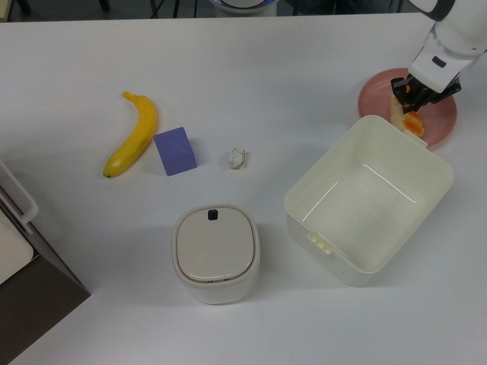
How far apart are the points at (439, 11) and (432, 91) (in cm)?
19.7
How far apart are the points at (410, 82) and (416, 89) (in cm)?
2.7
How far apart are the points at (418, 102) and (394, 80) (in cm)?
8.9
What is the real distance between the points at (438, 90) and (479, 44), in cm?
8.5
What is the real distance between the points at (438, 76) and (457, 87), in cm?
16.3
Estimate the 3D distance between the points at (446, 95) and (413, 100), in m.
0.060
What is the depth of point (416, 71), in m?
0.742
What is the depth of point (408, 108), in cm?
93.2
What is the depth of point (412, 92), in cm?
88.9
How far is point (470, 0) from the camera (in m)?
0.648
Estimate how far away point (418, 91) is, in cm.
86.3
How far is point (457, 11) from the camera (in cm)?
67.4
